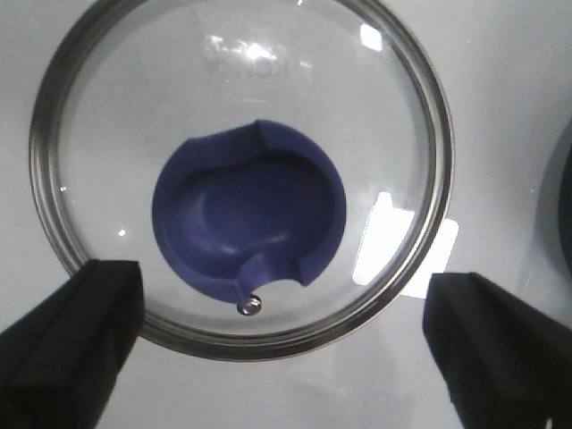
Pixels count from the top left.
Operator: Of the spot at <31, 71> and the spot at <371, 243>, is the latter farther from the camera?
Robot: yes
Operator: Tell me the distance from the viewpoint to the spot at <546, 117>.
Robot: Close to 199 mm.
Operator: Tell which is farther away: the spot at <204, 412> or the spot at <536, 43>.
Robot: The spot at <204, 412> sits farther back.
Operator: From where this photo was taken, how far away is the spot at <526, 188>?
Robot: The spot at <526, 188> sits about 208 mm away.
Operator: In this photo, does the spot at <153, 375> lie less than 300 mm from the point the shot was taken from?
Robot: yes
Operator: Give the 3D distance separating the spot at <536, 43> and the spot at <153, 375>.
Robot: Approximately 234 mm.
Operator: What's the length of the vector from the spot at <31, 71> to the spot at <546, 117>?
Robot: I'd say 222 mm.
